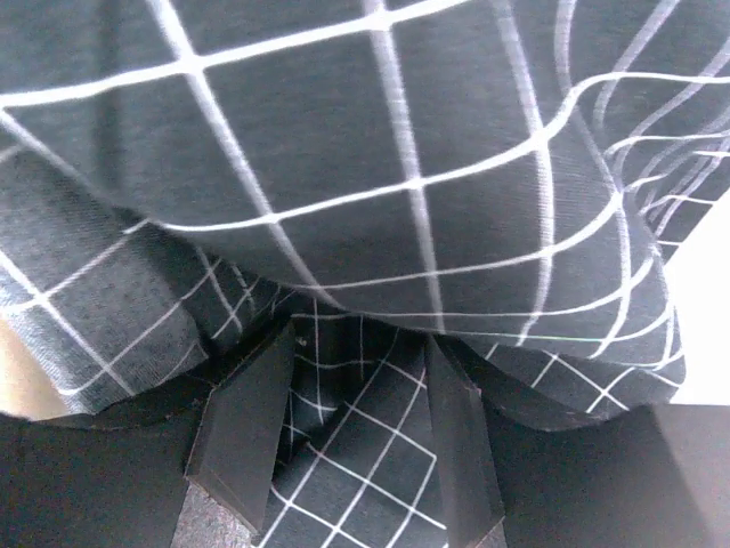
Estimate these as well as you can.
Prompt: So how far away from us is the point at <376, 148> in this picture? A rough figure will do.
Response: About 6 cm

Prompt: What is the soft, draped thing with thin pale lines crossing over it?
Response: It is a piece of dark cloth with a white grid pattern.

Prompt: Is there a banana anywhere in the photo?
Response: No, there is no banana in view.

Prompt: Tell me how far into the scene the spot at <400, 399> sits, measured from the camera. A rough figure will do.
Response: About 15 cm

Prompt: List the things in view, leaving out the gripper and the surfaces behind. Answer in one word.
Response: Fabric

Prompt: What's the range from the camera to the spot at <25, 458>? A rough figure will do.
Response: About 4 cm

Prompt: depth of the spot at <167, 70>
A rough figure will do.
Response: About 5 cm

